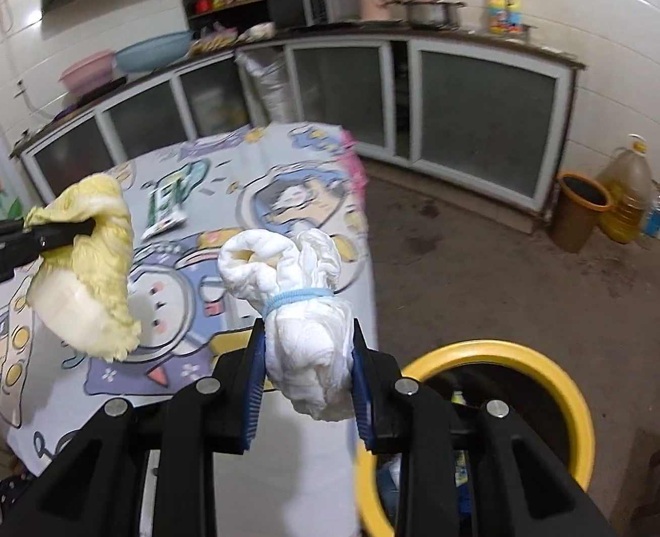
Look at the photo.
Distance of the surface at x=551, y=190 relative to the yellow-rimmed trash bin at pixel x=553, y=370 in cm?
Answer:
about 96.7 centimeters
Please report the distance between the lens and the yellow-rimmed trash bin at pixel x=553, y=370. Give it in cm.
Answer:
about 28.1 centimeters
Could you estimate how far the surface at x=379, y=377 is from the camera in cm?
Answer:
about 8.9 centimeters
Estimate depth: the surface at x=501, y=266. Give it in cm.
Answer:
about 102.5 centimeters
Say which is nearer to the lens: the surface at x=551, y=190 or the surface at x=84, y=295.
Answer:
the surface at x=84, y=295
